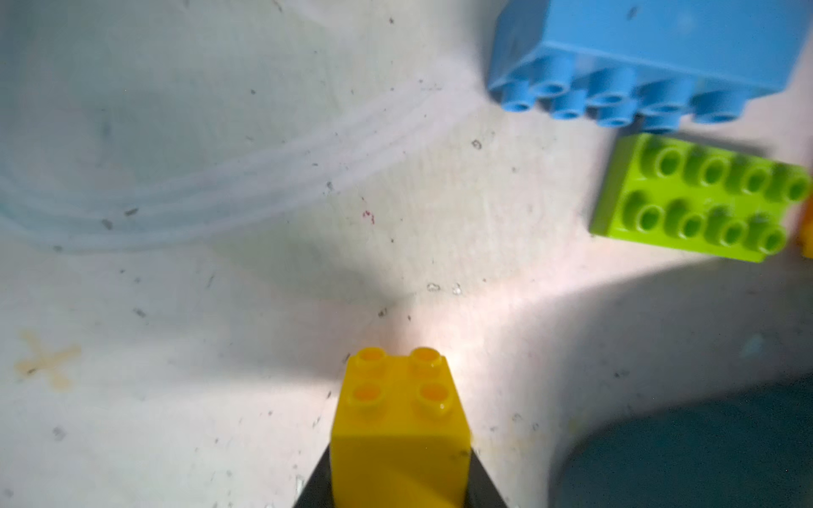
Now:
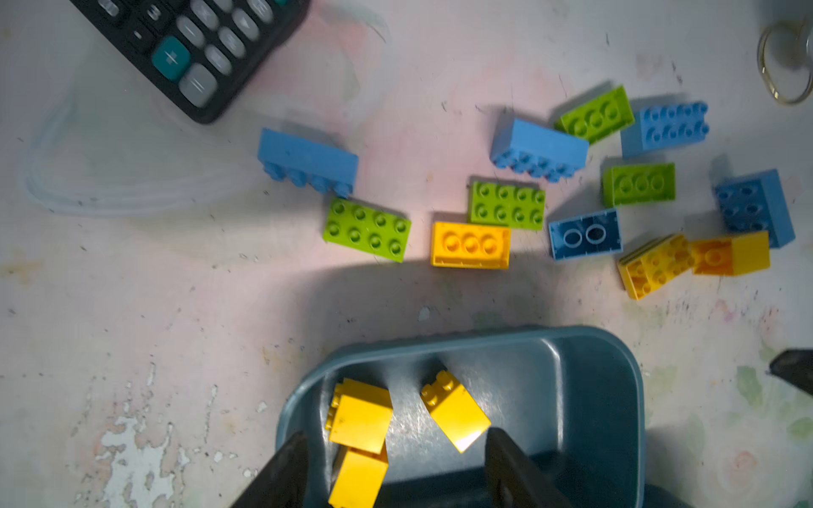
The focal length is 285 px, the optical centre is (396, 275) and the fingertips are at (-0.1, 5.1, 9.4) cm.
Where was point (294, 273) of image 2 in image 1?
[527, 305]
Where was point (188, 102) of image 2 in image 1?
out of view
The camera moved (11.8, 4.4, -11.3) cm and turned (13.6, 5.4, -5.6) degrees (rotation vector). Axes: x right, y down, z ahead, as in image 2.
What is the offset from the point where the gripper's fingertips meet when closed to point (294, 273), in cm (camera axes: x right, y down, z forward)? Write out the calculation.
Same point in image 1: (527, 305)
Lens distortion: small
Without the rotation = (527, 305) rotated by (-13.6, -5.4, 5.6) degrees = (495, 386)
Disparity in x = 495 − 294 = 201 px
Pixels from centre = 495 − 396 = 99 px
Depth = (focal length × move right − pixels from centre × move ahead) ÷ disparity = (285 × 11.8 − 99 × (-11.3)) ÷ 201 = (3363 − (-1118.7)) ÷ 201 = 4481.7 ÷ 201 = 22.3 cm
Right of the camera = (x − centre x) × depth ÷ focal length = (294 − 396) × 22.3 ÷ 285 = -8.0 cm
Down from the camera = (y − centre y) × depth ÷ focal length = (273 − 275) × 22.3 ÷ 285 = -0.2 cm
From the fingertips = (right, down, depth) − fingertips = (-8.0, -0.2, 22.3) − (-0.1, 5.1, 9.4) = (-7.9, -5.3, 12.9) cm
Would the fingertips close on that exact spot? no
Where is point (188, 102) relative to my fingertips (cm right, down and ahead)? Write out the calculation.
Same point in image 1: out of view, so can't triangulate
Depth by eye ≈ 18.9 cm
Right of the camera ≈ -13.8 cm
Down from the camera ≈ -10.8 cm
From the fingertips = (right, down, depth) − fingertips = (-13.8, -10.8, 18.9) − (-0.1, 5.1, 9.4) = (-13.7, -15.9, 9.5) cm
Would the fingertips close on that exact spot? no
